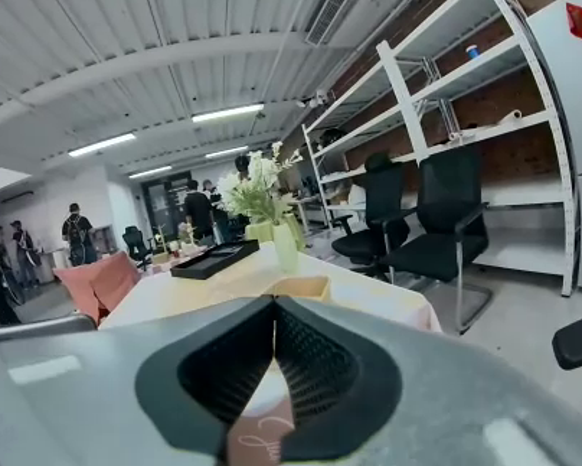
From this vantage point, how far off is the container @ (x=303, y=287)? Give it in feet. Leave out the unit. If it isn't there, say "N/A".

1.3

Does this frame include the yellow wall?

No.

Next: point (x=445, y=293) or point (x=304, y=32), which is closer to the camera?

point (x=445, y=293)

